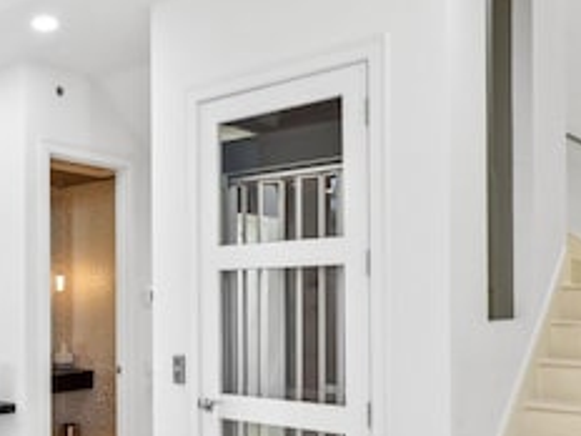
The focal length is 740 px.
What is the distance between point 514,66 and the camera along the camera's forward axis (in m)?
4.21

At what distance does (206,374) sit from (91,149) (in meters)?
2.12

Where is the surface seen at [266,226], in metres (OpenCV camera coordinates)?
(-0.13, 0.05, 3.54)

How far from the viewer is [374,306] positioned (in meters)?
3.17

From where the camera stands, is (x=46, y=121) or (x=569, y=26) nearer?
(x=46, y=121)

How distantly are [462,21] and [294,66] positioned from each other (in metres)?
0.67

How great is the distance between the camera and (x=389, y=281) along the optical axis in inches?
125

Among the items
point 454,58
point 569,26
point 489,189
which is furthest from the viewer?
point 569,26

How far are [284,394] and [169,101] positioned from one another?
157 cm

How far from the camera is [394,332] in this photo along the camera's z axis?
3134 mm

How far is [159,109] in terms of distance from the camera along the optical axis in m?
3.85

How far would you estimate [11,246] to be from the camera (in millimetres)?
4515

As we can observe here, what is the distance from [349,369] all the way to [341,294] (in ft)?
1.05

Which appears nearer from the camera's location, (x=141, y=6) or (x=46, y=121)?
(x=141, y=6)

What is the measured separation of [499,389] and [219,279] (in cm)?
131

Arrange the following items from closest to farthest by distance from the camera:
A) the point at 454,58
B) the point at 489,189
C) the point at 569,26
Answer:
the point at 454,58
the point at 489,189
the point at 569,26

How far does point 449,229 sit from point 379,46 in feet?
2.61

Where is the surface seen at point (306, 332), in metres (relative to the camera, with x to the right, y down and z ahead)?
(0.06, 0.51, 3.39)

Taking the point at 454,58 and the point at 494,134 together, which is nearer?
the point at 454,58

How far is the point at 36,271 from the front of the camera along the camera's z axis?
451cm

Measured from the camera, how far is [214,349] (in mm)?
3574

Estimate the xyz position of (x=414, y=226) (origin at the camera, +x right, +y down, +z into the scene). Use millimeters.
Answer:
(448, 49, 3139)

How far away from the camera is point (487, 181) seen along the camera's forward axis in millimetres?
3679
